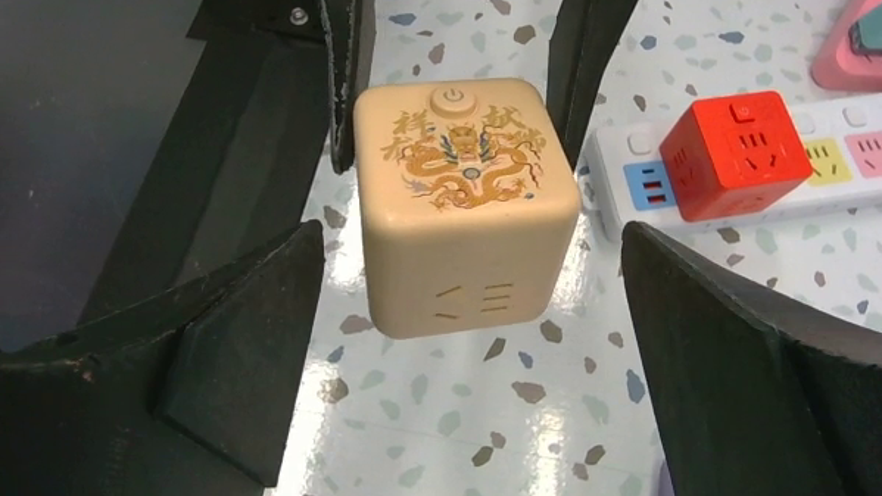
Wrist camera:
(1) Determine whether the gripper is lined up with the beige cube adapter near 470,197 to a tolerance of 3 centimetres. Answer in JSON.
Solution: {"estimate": true}
